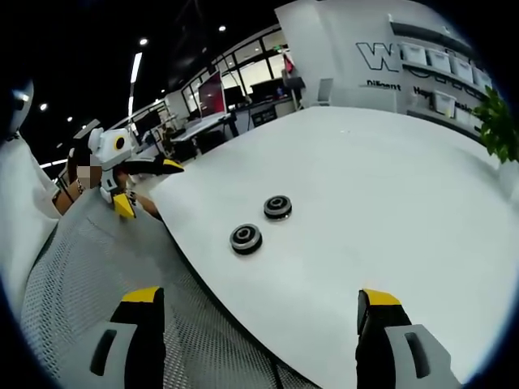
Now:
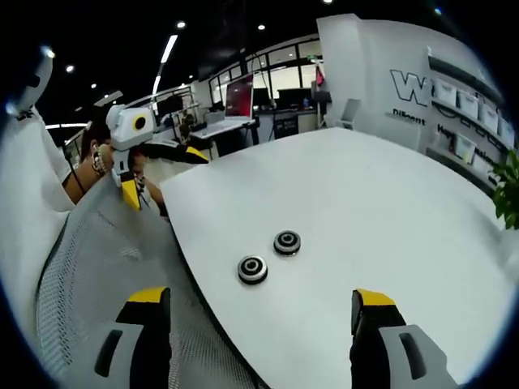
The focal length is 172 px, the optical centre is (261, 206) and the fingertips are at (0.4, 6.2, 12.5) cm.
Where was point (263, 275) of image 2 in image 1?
[257, 242]
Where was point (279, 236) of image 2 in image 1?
[268, 202]
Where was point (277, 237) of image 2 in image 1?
[266, 203]
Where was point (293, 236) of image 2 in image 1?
[282, 199]
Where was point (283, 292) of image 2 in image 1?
[279, 258]
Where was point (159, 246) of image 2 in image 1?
[154, 246]
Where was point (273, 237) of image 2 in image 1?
[262, 204]
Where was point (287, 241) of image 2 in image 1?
[276, 204]
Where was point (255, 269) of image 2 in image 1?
[247, 236]
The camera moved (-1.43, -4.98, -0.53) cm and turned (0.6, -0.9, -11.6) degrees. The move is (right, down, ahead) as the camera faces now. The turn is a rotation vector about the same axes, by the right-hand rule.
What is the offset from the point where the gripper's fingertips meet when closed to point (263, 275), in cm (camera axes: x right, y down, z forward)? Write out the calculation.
In image 1: (257, 242)
Lens distortion: too large to triangulate
Depth by eye ≈ 22.5 cm
Right of the camera ≈ 0.3 cm
Down from the camera ≈ 9.6 cm
From the fingertips = (right, down, depth) - fingertips = (0.3, 9.6, 22.5) - (0.4, 6.2, 12.5) = (-0.1, 3.4, 10.0) cm
Would the fingertips close on that exact spot? no
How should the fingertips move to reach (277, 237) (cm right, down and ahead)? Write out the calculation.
In image 1: (266, 203)
Lens distortion: small
With the camera's turn undone = (266, 203) rotated by (-0.6, 0.9, 11.6) degrees = (269, 206)
Shift in y = 206 - 237 = -31 px
Pixels from centre = 206 - 206 = 0 px
Depth = (focal length · move down - pixels from centre · move ahead) / shift = (172 · (-4.98) - 0 · (-0.53)) / (-31) = (-856.56 - 0) / (-31) = -856.56 / (-31) = 27.6 cm
Right of the camera = (x - centre x) · depth / focal length = (277 - 261) · 27.6 / 172 = 2.6 cm
Down from the camera = (y - centre y) · depth / focal length = (237 - 206) · 27.6 / 172 = 5.0 cm
From the fingertips = (right, down, depth) - fingertips = (2.6, 5.0, 27.6) - (0.4, 6.2, 12.5) = (2.2, -1.2, 15.1) cm
Would the fingertips close on that exact spot? no
